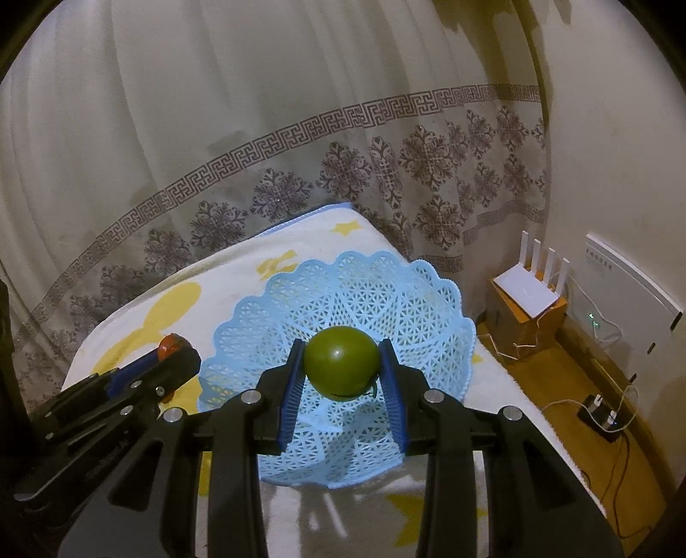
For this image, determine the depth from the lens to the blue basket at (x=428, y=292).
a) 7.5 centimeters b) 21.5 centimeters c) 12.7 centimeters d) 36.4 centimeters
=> b)
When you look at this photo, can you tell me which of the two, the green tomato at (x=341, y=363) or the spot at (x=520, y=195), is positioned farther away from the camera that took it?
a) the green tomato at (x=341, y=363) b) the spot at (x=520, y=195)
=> b)
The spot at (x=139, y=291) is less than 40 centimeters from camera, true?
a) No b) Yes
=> a)
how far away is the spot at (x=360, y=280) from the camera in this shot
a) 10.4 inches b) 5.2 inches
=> a)
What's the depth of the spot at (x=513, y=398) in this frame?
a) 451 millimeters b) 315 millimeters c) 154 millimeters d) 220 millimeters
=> c)
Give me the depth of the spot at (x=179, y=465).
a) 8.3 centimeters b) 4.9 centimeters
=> b)
